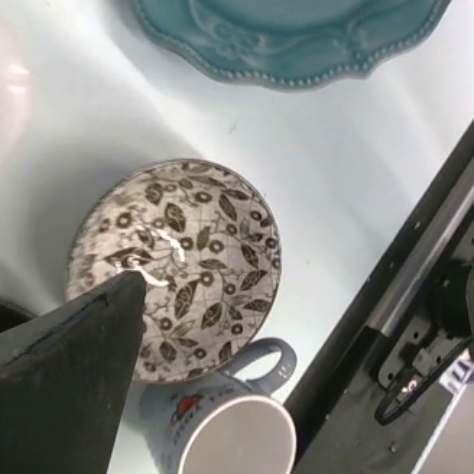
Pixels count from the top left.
Would pushing the pale mug toward the gripper mean moving it leftward in the camera's view?
Answer: no
Suppose the pale mug is slid to the left in the camera's view while the gripper stays still. Relative to the gripper, is the pale mug moving away from it or toward it?
Answer: away from it
